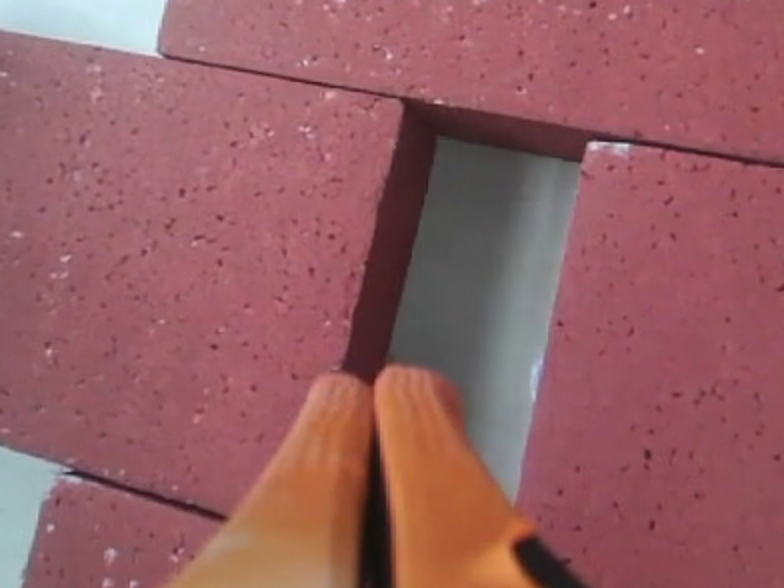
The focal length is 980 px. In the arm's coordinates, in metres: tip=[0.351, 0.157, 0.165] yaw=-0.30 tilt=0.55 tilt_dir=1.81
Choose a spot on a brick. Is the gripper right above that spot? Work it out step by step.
Brick: pixel (779, 427)
Spot straight below the gripper: (530, 370)
Gap right in the image ≈ 0.059 m
Gap up in the image ≈ -0.010 m
Image right, in the arm's axes = (cos(yaw), sin(yaw)) = (cos(-0.30), sin(-0.30)) = (0.955, -0.296)
Image up, in the arm's axes = (-sin(yaw), cos(yaw)) = (0.296, 0.955)
Move = gap right × image right + gap up × image up = 0.059 × (0.955, -0.296) + (-0.010) × (0.296, 0.955) = (0.053, -0.027) m
Target = tip + move = (0.351, 0.157) + (0.053, -0.027) = (0.404, 0.130) m
Length of the move = √(0.053² + (-0.027)²) = 0.059 m
Lined up (within 0.02 m)? 0.059 ≥ 0.02, so no
